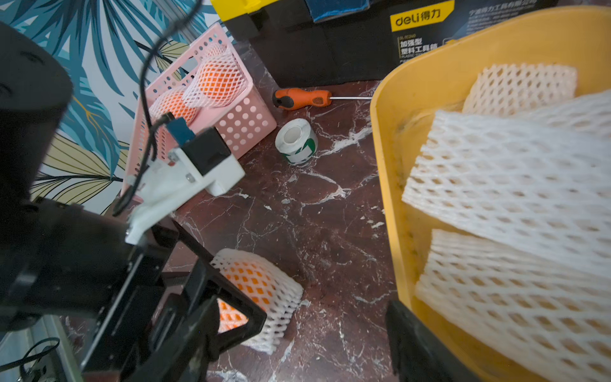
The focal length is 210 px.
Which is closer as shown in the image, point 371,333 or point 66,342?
point 371,333

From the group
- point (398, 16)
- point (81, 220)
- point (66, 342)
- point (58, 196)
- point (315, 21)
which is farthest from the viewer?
point (58, 196)

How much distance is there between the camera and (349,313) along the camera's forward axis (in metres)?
0.194

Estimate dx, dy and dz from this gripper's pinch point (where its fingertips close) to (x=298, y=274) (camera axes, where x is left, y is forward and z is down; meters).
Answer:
(0.002, 0.136, 0.036)

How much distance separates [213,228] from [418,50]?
33.7 centimetres

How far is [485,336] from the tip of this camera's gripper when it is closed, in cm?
10.2

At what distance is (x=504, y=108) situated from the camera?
17.3 centimetres

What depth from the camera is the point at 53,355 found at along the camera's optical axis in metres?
0.349

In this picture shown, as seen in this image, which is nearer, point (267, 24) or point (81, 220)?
point (81, 220)

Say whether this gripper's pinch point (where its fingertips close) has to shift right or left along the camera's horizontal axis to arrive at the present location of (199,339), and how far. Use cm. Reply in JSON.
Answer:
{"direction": "left", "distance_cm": 3.7}

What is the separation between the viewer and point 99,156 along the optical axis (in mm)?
549

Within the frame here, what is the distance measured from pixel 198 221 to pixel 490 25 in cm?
40.9

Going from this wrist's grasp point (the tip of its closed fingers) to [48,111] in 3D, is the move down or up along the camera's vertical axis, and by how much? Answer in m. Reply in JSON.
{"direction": "up", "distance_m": 0.078}

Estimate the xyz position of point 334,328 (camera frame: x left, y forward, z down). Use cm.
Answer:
(-3.1, 19.4, 11.9)

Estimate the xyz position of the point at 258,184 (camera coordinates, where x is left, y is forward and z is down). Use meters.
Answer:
(0.062, 0.319, -0.005)

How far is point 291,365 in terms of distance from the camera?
197mm

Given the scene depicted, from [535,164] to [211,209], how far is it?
14.03 inches

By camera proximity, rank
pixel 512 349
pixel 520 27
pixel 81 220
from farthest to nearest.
pixel 520 27
pixel 81 220
pixel 512 349

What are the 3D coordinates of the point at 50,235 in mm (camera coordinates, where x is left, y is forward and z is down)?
(133, 114, 23)

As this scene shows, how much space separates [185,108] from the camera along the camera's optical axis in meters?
0.476

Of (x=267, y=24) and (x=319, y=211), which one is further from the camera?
(x=267, y=24)

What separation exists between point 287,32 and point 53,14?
0.565 m

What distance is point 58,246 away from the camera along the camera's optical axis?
11.5 cm

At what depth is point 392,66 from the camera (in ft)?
0.871

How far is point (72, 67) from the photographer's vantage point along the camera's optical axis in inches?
19.32

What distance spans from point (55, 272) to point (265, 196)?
0.209 m

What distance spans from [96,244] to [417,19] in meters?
0.310
